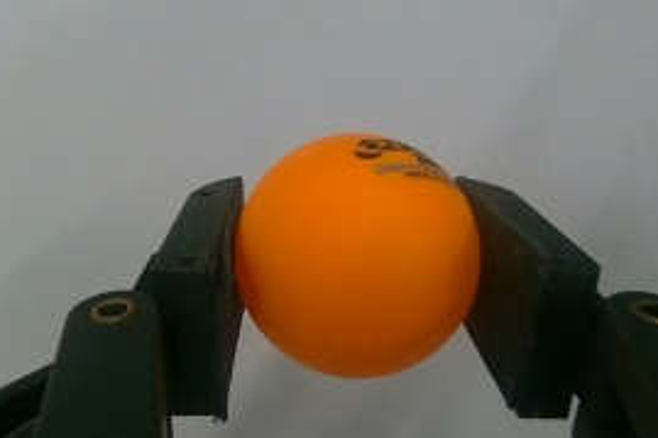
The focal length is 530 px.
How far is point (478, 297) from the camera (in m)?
0.091
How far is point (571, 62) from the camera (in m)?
0.210
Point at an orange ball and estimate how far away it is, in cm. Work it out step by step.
Location: (355, 233)
Edge pixels: (236, 255), (478, 255)
Apparent size = 478 - 236 = 242 px
Actual size ~ 3.9 cm
Depth = focal length * actual size / apparent size = 530 * 3.9 / 242 = 8.5 cm
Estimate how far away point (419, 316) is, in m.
0.080
